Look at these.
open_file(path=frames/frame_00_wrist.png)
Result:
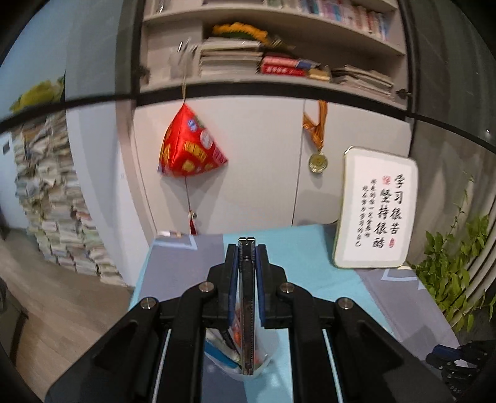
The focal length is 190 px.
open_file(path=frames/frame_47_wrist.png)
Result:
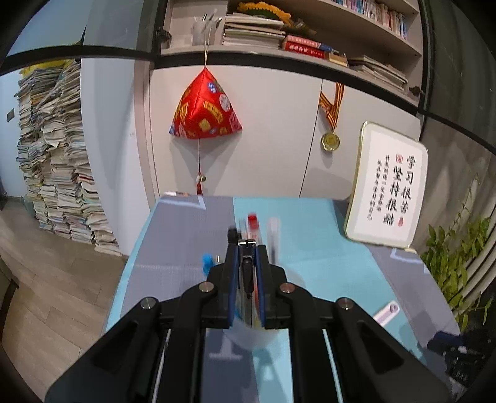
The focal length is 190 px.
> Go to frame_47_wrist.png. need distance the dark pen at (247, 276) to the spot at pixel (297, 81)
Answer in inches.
21.7 in
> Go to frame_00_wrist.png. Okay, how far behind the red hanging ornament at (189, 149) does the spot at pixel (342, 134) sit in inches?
5.8 in
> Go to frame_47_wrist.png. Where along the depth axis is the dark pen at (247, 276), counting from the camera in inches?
4.4 in
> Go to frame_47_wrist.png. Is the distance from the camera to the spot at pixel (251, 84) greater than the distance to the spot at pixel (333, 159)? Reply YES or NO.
NO
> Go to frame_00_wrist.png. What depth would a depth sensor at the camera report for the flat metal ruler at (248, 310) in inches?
4.3 in
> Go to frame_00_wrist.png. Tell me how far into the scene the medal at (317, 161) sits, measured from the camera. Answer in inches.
22.8 in
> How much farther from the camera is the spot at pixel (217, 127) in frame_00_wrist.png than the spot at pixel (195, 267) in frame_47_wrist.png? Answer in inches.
9.7 in
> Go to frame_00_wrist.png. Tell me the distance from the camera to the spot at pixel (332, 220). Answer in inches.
28.3 in
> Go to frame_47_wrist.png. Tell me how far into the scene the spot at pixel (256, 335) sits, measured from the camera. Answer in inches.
7.3 in
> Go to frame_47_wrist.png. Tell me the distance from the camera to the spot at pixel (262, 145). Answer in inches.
22.6 in
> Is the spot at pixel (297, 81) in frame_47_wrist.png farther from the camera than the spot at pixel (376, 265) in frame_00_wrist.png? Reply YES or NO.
YES
